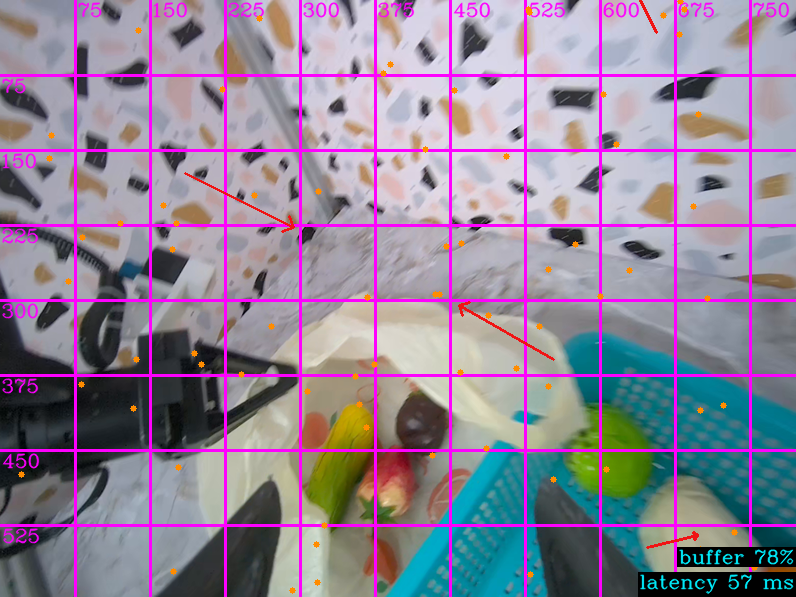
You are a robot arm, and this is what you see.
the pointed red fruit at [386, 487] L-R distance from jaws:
19 mm left
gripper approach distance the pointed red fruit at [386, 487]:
162 mm
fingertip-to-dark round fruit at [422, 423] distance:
284 mm
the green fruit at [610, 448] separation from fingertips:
268 mm
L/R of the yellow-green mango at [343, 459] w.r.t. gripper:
left
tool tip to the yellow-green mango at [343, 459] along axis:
200 mm
